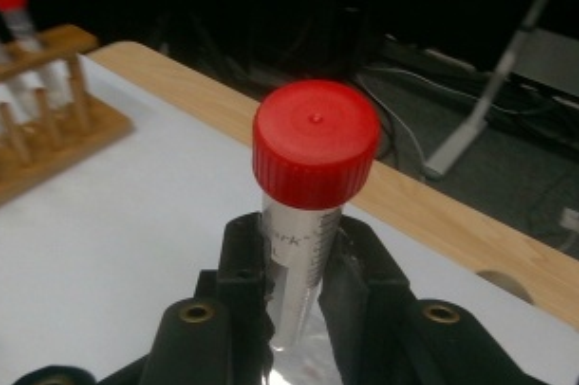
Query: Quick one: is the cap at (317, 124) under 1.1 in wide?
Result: yep
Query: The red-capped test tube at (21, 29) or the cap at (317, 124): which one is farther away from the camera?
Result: the red-capped test tube
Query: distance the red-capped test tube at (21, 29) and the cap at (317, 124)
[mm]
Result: approx. 351 mm
